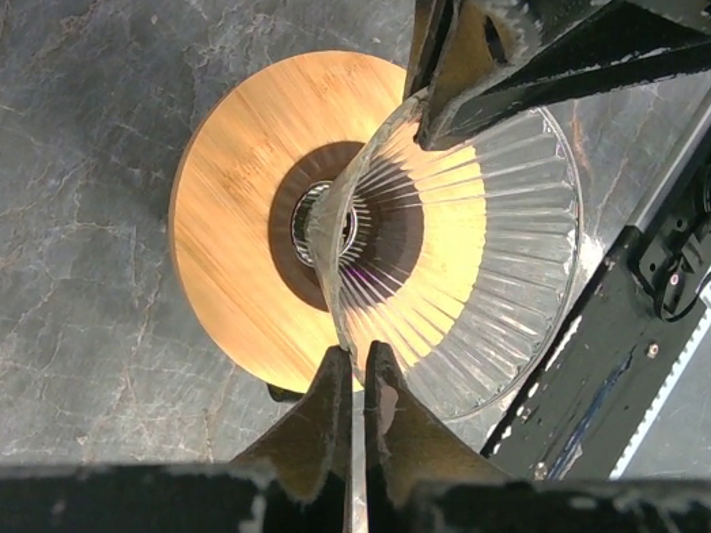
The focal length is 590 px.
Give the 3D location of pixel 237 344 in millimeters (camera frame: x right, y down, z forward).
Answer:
(-39, 26, 192)

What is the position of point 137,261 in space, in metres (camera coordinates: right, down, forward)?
(-0.098, -0.002, 0.268)

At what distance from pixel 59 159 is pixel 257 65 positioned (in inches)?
3.85

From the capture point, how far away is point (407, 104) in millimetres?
149

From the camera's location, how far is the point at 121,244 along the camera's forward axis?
264mm

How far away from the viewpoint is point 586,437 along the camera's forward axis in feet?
1.360

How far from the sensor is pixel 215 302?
189mm

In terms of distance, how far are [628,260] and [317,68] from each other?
30.6 centimetres

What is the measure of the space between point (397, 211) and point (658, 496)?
179 millimetres

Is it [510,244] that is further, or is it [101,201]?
[101,201]

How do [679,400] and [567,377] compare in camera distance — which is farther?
[679,400]

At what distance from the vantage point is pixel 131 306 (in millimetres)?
269

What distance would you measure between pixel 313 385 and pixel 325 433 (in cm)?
2.4

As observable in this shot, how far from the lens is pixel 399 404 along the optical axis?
100 millimetres

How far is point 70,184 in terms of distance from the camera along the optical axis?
25.1cm

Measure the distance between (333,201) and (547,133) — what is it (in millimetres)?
71

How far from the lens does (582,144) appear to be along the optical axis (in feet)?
1.246

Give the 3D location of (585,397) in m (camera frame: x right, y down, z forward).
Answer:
(0.163, 0.093, 0.412)

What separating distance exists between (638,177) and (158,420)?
347mm

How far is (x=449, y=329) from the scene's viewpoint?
210 millimetres

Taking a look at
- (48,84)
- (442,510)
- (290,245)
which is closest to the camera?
(442,510)

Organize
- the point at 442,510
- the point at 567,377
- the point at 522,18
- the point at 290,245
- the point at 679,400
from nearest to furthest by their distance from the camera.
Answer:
the point at 442,510, the point at 522,18, the point at 290,245, the point at 567,377, the point at 679,400

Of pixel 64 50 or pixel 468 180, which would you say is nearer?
pixel 468 180
